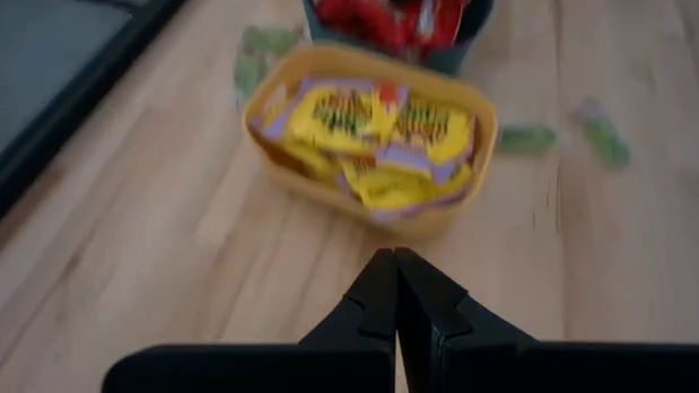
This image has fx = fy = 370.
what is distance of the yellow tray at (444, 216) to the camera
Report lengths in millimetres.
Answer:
216 mm
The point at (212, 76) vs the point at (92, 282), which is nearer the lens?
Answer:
The point at (92, 282)
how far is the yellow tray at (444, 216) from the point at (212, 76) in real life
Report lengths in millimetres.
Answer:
248 mm
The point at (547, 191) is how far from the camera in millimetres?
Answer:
279 mm
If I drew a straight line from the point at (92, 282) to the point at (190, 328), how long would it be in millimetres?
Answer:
74 mm
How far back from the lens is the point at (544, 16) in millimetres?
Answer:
396 mm
